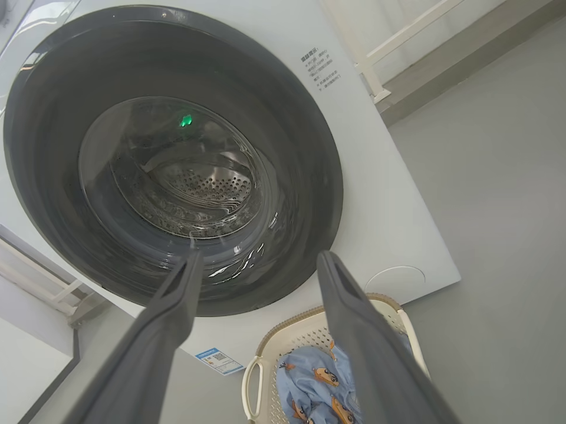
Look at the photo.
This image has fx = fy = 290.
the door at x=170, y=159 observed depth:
44.3 cm
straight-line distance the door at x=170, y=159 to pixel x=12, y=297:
177.8 cm
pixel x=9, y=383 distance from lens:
119.1 cm
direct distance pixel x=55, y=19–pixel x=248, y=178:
30.9 cm
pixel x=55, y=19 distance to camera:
31.9 cm
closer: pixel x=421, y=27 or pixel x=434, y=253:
pixel x=434, y=253
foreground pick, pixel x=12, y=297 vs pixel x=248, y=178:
pixel x=248, y=178
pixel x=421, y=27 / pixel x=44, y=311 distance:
241.0 cm
